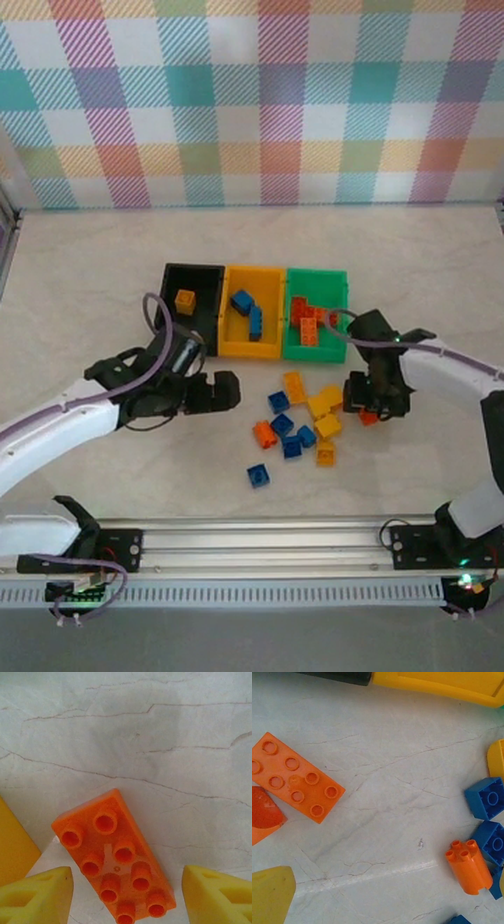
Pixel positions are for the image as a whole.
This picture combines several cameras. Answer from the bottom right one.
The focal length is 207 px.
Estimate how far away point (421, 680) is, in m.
0.149
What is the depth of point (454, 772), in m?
0.206
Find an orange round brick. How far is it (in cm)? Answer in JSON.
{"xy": [469, 865], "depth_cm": 18.3}
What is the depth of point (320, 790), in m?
0.146
